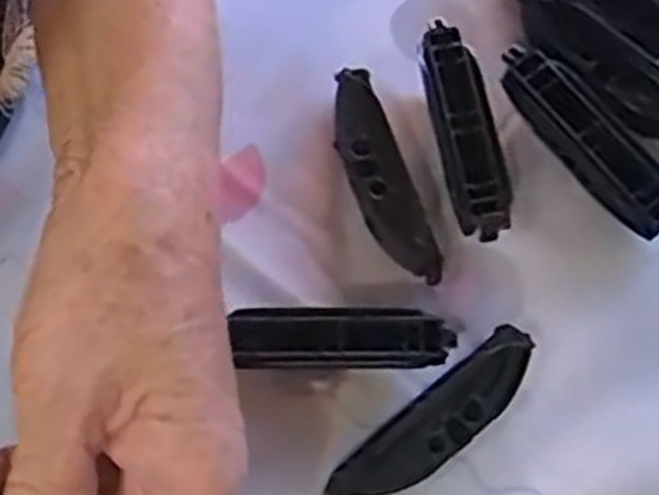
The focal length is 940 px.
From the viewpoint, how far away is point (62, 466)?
217 millimetres

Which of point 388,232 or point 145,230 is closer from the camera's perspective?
point 145,230

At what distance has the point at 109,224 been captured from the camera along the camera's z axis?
0.724ft

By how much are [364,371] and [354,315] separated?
22mm

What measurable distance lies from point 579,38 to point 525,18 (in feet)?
0.071

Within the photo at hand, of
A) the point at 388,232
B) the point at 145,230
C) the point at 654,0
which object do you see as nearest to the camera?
the point at 145,230

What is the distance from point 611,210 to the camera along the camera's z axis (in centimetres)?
35.3

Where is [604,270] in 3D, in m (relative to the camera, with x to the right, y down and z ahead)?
(0.092, 0.007, 0.346)

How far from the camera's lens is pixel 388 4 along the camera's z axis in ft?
1.207

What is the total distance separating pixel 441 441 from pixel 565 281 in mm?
77

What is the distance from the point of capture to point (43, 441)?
0.216 m

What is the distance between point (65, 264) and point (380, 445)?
13.2 cm

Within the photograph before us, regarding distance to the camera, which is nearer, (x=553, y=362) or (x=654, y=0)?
(x=553, y=362)

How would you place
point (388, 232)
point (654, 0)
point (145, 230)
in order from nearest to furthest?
point (145, 230)
point (388, 232)
point (654, 0)

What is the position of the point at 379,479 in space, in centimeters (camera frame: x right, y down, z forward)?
(1.4, 7.2, 30.3)

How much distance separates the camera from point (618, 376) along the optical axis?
331 mm

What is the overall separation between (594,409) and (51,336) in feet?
0.618

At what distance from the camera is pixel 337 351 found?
31.2cm

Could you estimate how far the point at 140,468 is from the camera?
0.225 meters

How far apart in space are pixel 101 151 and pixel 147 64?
27 mm

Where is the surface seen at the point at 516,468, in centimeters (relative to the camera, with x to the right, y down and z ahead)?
(5.8, 7.1, 32.0)

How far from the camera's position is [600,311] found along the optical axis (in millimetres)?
339
